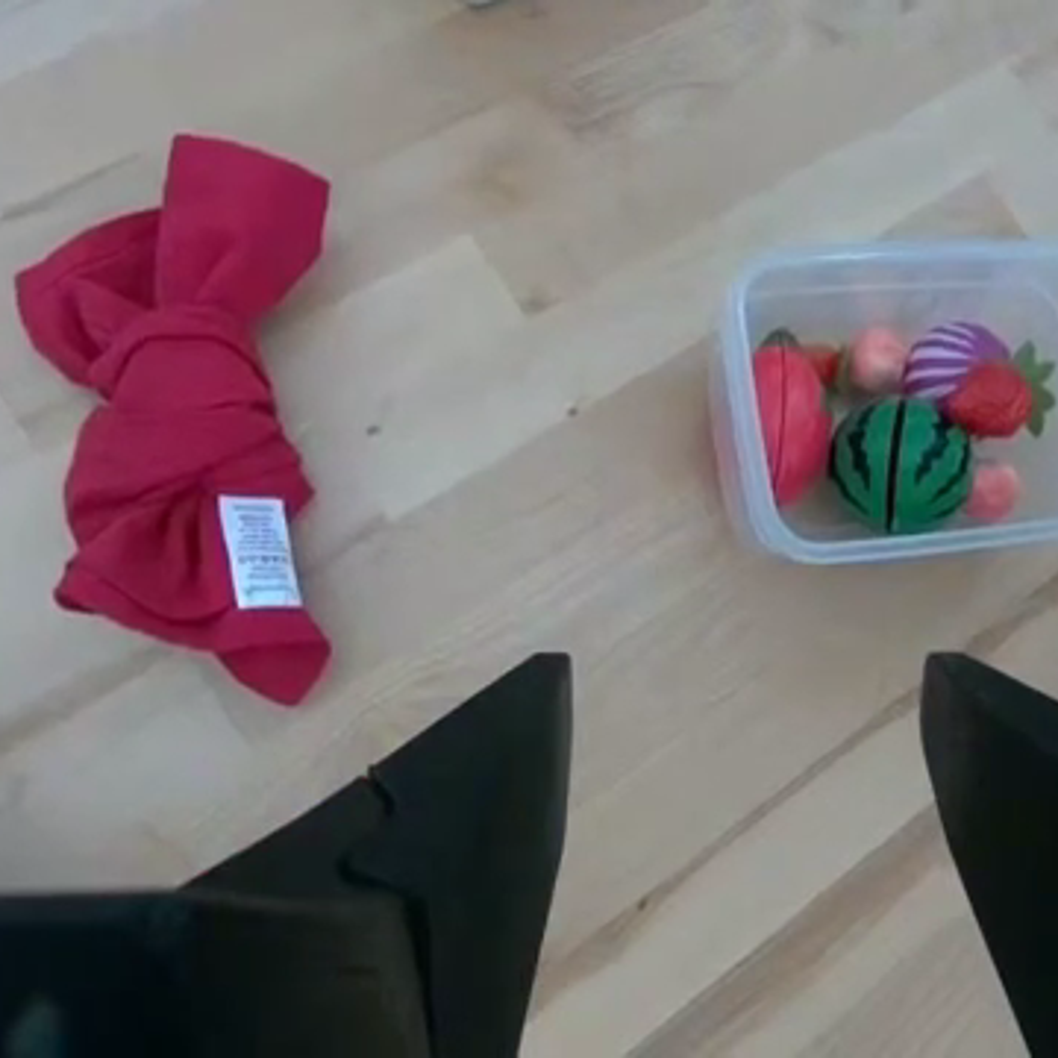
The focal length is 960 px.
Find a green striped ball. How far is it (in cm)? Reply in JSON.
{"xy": [897, 465], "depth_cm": 38.9}
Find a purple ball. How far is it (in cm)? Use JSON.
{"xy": [956, 354], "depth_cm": 42.4}
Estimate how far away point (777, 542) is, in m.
0.344
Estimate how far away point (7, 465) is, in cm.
36.4
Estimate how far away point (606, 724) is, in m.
0.403
